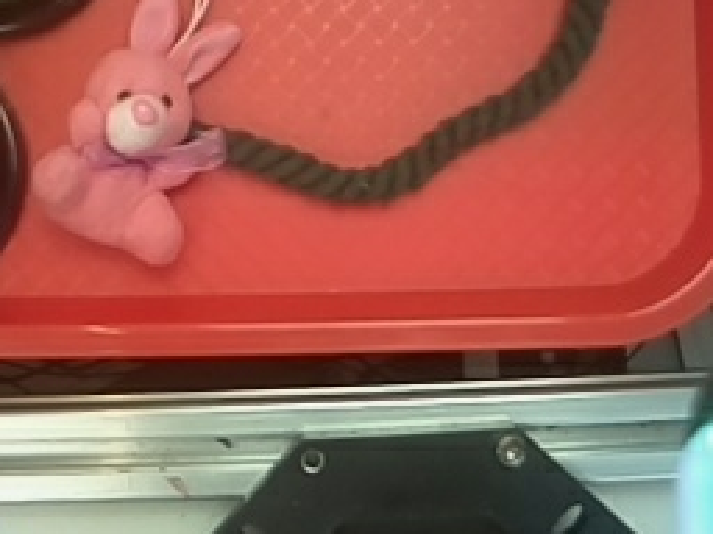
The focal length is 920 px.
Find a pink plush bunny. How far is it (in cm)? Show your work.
Position in the image: (101, 187)
Edges: (89, 77), (220, 139)
Span in pixels = sqrt((220 - 89)^2 + (139 - 77)^2) = 145 px
Actual span ≈ 4.5 cm
Distance = focal length * actual span / span in pixels = 920 * 4.5 / 145 = 28.6 cm
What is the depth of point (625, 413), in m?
0.289
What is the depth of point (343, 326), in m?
0.295
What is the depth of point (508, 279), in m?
0.310
